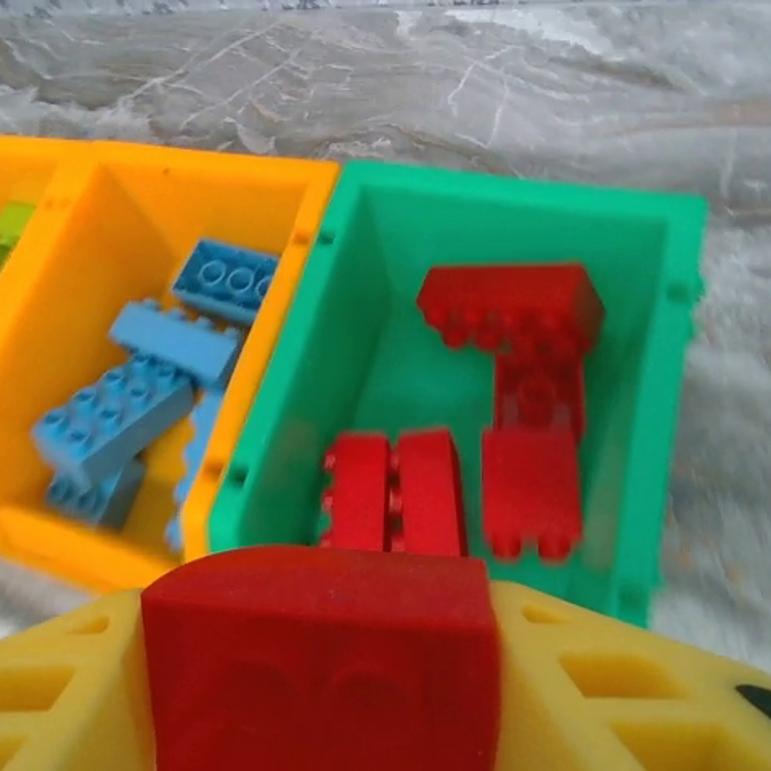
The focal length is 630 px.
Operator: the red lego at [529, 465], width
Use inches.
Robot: The red lego at [529, 465] measures 1.2 inches across.
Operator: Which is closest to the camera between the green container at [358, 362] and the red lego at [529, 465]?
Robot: Between the red lego at [529, 465] and the green container at [358, 362], the nearer to the camera turns out to be the red lego.
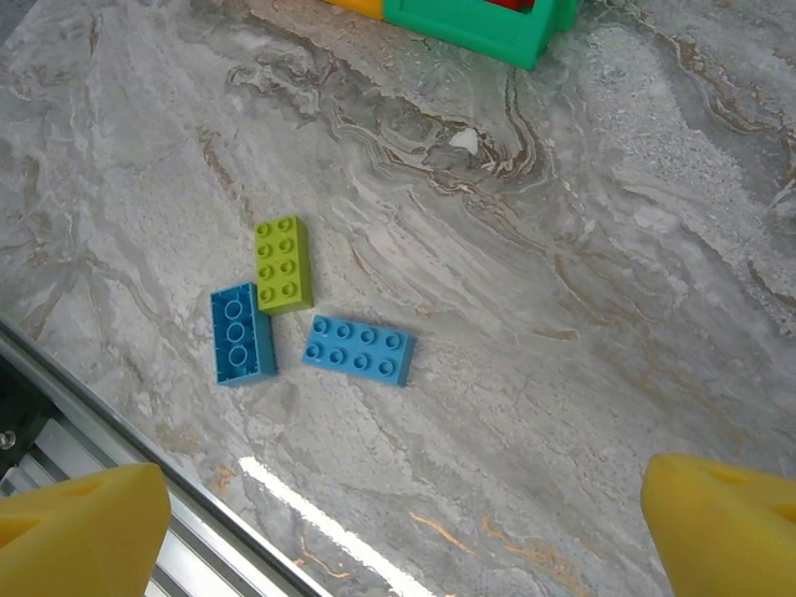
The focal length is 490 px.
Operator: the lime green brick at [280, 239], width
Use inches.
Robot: The lime green brick at [280, 239] measures 1.4 inches across.
